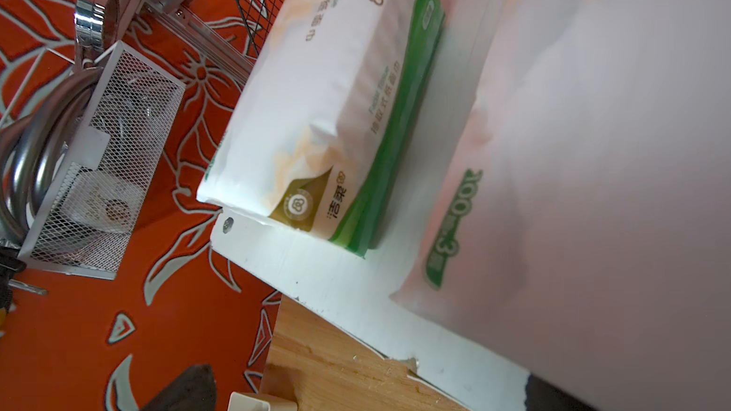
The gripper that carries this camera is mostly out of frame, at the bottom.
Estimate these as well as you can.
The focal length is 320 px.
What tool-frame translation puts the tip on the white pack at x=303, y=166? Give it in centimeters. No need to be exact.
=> left by 3 / up by 5 / forward by 5
